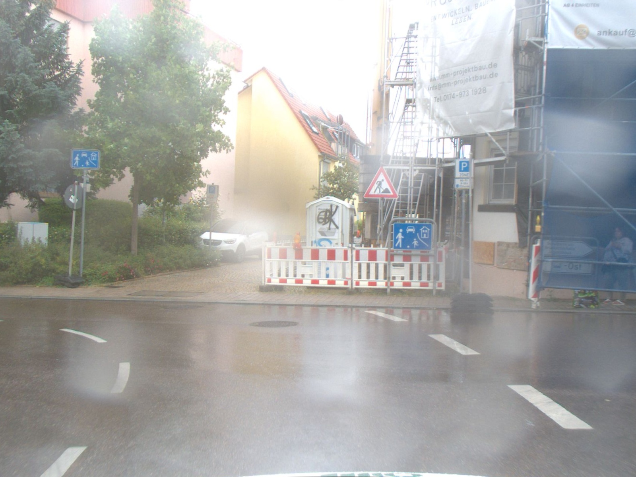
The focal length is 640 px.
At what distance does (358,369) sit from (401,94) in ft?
38.1

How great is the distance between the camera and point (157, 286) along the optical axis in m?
16.6

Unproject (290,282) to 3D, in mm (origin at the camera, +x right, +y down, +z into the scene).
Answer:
(-666, 1016, 15465)

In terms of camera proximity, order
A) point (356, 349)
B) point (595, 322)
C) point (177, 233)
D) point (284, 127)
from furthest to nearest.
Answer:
point (284, 127) → point (177, 233) → point (595, 322) → point (356, 349)

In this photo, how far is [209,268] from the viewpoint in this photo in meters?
21.8

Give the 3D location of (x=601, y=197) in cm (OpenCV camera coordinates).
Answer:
(620, -86, 1387)

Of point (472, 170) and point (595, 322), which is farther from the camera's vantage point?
point (472, 170)

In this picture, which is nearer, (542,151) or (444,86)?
(542,151)

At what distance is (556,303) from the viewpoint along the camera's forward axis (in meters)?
13.3

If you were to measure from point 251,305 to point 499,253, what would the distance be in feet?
19.1

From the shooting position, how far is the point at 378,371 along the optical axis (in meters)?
7.20

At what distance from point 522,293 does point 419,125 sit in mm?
4496

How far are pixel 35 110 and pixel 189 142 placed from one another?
5025mm

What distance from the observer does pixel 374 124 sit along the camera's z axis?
2279 cm

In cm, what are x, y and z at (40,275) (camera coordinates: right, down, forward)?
(-714, 90, 1674)

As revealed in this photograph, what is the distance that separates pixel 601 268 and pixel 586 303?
4.76 feet

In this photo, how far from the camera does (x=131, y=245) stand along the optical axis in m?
21.1

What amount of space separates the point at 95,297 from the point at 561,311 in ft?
32.8

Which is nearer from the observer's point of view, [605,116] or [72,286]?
[605,116]

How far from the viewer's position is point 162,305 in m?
13.4

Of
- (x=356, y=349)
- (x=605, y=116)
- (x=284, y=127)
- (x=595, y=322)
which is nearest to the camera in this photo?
(x=356, y=349)

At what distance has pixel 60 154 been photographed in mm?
16219

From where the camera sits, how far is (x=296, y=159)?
134 feet
